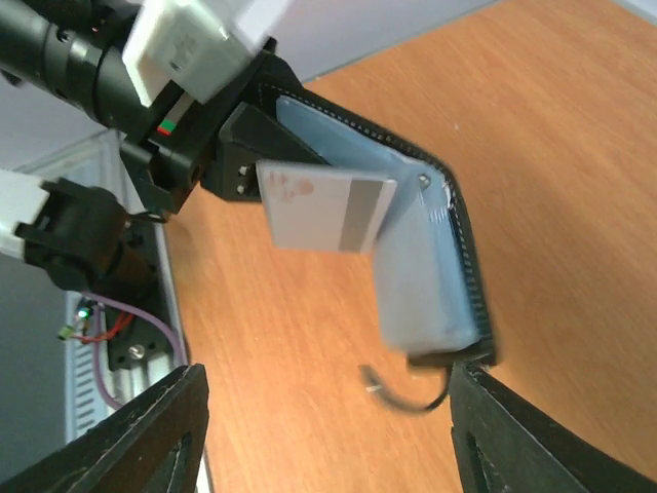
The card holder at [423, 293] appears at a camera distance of 16 cm.
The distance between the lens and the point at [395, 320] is 18 cm.
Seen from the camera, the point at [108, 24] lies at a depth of 17 cm.
